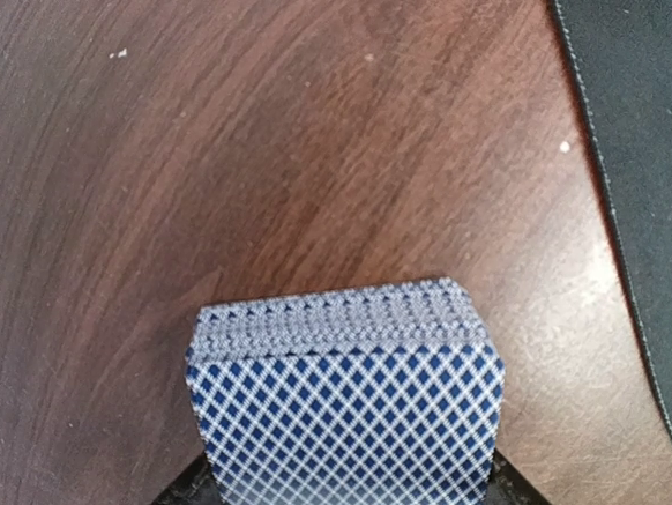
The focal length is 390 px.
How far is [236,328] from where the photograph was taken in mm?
78

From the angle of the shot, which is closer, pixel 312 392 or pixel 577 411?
pixel 312 392

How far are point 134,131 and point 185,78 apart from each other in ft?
0.058

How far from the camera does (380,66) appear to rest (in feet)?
0.254

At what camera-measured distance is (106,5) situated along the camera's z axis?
77 mm

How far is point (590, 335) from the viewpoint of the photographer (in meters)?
0.085

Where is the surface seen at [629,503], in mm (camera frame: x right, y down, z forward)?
(110, 93, 95)

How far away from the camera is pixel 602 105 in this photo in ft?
0.240

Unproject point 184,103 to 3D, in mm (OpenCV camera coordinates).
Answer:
(-35, -34, 81)

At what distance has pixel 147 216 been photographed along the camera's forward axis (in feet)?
0.281

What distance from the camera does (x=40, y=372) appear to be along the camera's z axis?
3.77 inches

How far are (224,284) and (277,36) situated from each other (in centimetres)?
5.8

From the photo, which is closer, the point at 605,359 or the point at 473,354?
the point at 473,354

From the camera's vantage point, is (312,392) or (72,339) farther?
(72,339)

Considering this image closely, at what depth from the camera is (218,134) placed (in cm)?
8.2

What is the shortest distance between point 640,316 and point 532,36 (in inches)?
3.03

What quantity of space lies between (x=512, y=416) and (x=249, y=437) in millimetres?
67

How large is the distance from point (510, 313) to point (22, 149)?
5.45 inches

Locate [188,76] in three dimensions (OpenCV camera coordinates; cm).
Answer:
(-3.4, -4.1, 8.0)

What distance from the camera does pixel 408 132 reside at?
0.261ft

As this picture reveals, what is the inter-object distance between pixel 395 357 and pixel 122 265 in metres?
0.069
